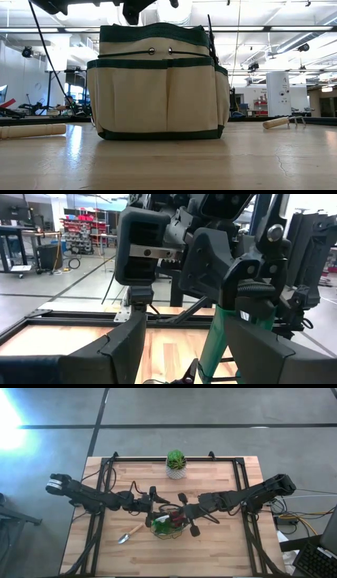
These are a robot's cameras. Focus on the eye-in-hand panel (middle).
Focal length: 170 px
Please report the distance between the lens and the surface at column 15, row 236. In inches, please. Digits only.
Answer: 152.2
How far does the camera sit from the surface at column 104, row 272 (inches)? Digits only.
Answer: 185.5
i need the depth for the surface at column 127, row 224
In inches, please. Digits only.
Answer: 4.7
